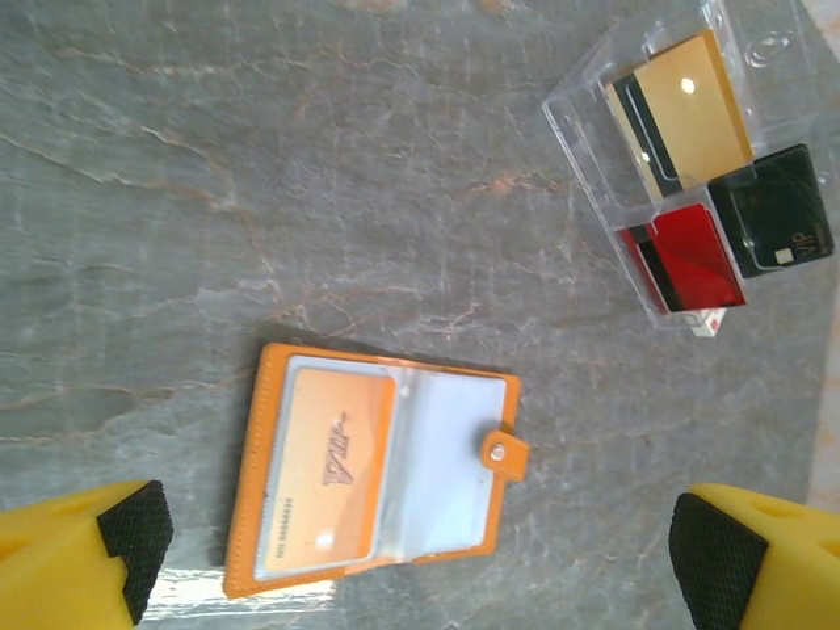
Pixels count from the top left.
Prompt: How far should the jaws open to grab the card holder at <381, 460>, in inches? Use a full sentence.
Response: The card holder at <381, 460> is roughly 3.9 in across.

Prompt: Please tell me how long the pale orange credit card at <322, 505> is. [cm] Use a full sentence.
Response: The maximum extent of the pale orange credit card at <322, 505> is roughly 8.7 cm.

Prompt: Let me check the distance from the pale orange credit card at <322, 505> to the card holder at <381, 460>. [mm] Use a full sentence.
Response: The Euclidean distance from the pale orange credit card at <322, 505> to the card holder at <381, 460> measures 35 mm.

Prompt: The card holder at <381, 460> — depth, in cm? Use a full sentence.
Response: The depth of the card holder at <381, 460> is 24.7 cm.

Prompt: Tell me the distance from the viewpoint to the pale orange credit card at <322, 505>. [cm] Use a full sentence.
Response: Relative to the camera, the pale orange credit card at <322, 505> sits at a depth of 22.8 cm.

